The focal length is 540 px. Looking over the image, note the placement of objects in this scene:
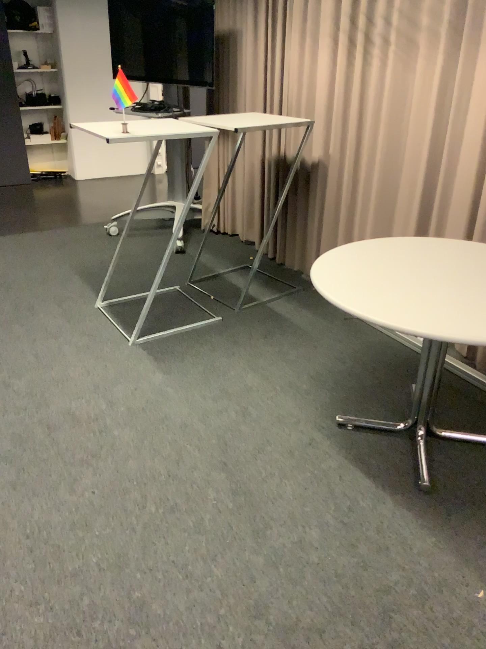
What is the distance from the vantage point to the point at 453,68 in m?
2.52

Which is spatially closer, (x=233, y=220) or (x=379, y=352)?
(x=379, y=352)

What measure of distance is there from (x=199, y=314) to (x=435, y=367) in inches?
59.1

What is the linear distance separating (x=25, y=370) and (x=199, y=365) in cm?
88

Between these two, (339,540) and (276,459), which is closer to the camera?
(339,540)

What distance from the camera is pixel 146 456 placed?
7.08ft

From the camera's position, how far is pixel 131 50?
4.36 m

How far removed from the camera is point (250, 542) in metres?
1.77

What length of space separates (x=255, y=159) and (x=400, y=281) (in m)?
2.55

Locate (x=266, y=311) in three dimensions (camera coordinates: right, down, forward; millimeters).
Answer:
(150, -35, 3371)

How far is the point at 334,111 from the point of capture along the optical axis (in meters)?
3.27

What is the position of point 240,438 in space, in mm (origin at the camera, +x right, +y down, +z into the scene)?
(-6, 512, 2270)

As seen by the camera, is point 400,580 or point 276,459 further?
point 276,459

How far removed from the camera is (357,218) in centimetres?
333

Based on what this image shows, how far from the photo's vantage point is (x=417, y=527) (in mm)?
1829

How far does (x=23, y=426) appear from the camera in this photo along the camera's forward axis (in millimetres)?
2311

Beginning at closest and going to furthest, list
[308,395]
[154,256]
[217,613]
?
[217,613]
[308,395]
[154,256]

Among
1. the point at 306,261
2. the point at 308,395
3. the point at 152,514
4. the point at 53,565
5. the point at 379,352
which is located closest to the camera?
the point at 53,565

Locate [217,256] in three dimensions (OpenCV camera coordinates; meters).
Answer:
(-0.19, -0.49, 4.30)

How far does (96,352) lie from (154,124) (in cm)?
128

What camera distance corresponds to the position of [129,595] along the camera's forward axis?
1.60m

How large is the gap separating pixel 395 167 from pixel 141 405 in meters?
1.87

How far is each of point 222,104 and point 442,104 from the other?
203 centimetres
